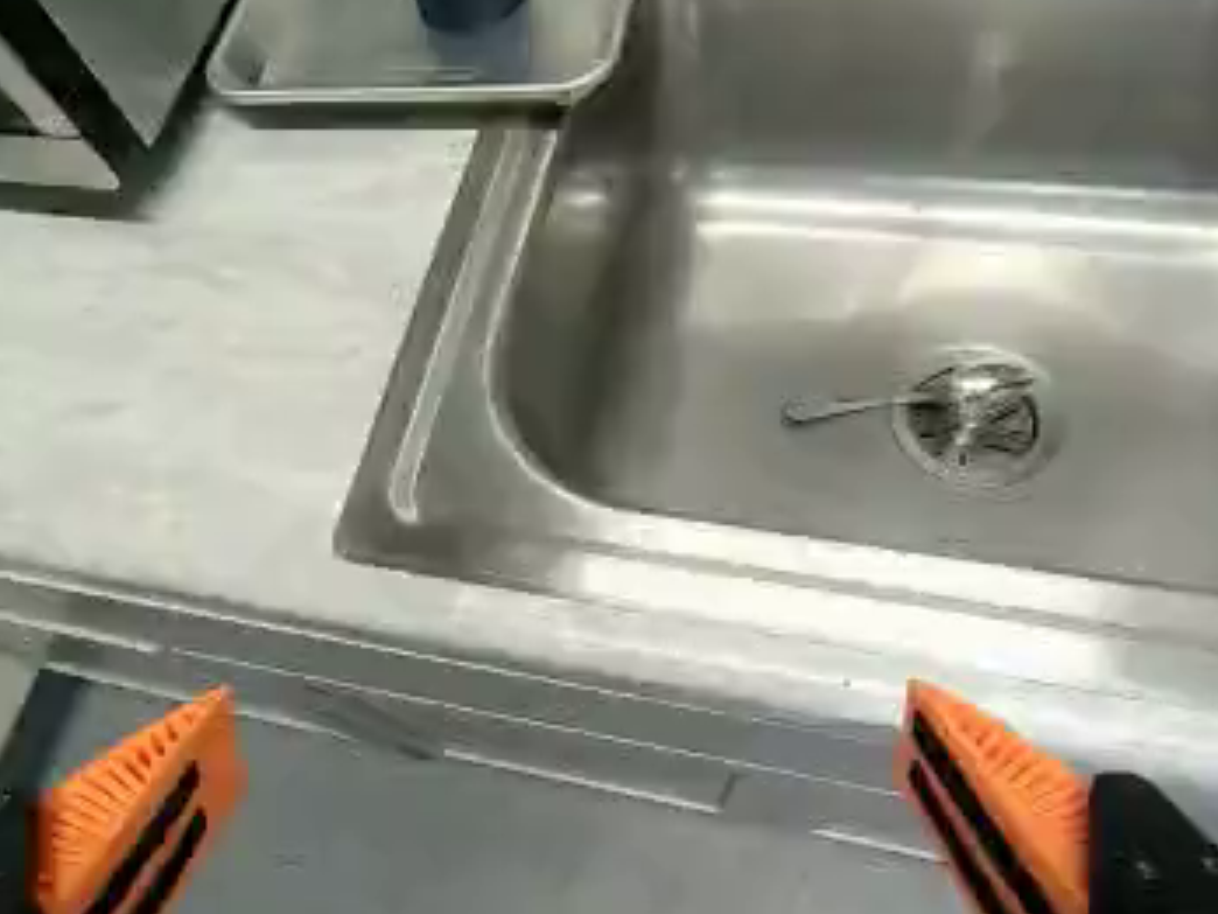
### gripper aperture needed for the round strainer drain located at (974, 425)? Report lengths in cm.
9.6 centimetres

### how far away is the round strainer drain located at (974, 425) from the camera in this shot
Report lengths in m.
0.582 metres

